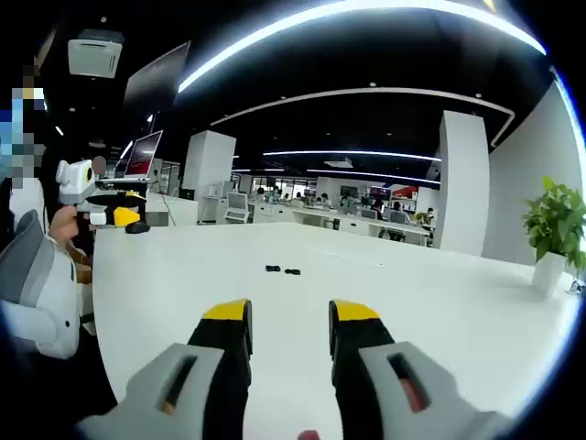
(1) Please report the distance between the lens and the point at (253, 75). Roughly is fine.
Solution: About 244 cm
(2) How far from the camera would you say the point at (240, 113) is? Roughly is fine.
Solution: About 360 cm
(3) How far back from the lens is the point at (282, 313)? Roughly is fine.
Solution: About 26 cm
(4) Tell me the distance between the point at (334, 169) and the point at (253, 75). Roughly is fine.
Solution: About 321 cm
